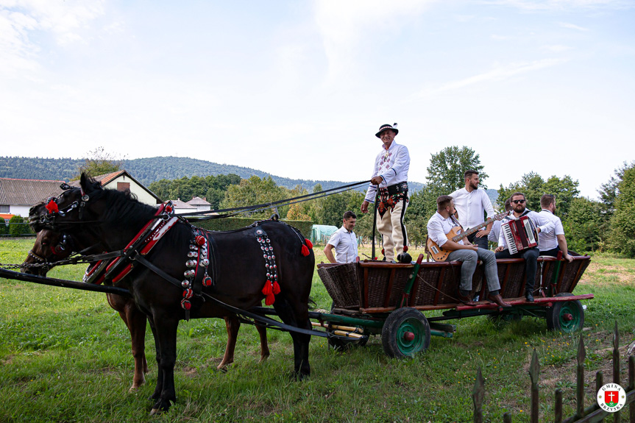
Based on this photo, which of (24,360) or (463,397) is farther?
(24,360)

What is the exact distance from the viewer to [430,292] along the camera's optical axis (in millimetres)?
5414

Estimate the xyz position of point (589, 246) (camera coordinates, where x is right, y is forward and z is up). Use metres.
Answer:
(22.91, 35.25, -2.97)

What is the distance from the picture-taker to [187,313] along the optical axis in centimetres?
402

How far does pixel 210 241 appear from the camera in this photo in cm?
434

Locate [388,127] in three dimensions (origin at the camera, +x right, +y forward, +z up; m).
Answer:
(0.97, 5.74, 1.15)

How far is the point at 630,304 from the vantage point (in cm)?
798

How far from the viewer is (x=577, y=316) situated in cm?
648

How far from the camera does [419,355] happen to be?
16.5 ft

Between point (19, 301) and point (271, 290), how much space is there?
7360 millimetres

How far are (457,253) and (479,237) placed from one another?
3.60 feet

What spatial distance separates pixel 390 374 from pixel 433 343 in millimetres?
1594

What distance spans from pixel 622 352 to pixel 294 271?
12.6ft

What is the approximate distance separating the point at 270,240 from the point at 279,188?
61701 millimetres

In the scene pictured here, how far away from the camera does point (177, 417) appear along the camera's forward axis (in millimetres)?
3602

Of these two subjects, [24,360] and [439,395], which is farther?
[24,360]

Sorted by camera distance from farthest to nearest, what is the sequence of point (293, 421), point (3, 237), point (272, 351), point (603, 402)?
1. point (3, 237)
2. point (272, 351)
3. point (293, 421)
4. point (603, 402)

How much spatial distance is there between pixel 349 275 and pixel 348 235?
6.23 ft

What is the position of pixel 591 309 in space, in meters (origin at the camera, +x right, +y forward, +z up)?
(5.09, 7.79, -1.82)

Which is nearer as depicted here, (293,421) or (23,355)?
(293,421)

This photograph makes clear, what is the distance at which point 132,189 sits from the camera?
115ft

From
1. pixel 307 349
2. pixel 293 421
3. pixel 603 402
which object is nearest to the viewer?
pixel 603 402

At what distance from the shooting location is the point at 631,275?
14398 millimetres
